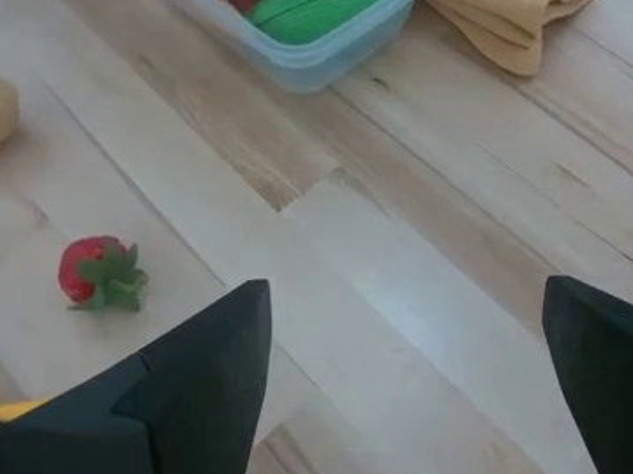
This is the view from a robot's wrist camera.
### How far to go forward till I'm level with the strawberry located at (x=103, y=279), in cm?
12.6 cm

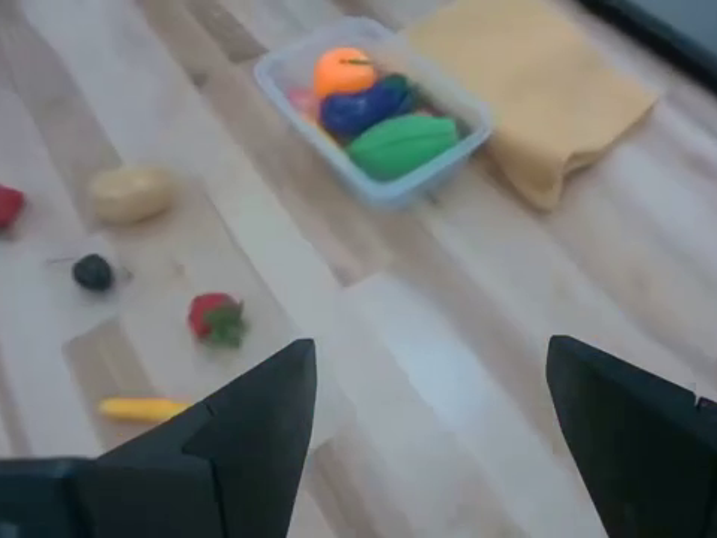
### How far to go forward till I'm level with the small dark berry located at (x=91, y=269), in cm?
21.1 cm

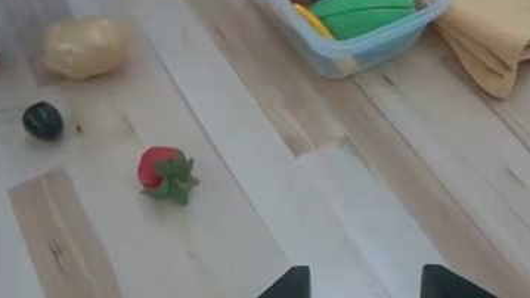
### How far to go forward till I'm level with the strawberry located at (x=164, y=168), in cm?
18.8 cm

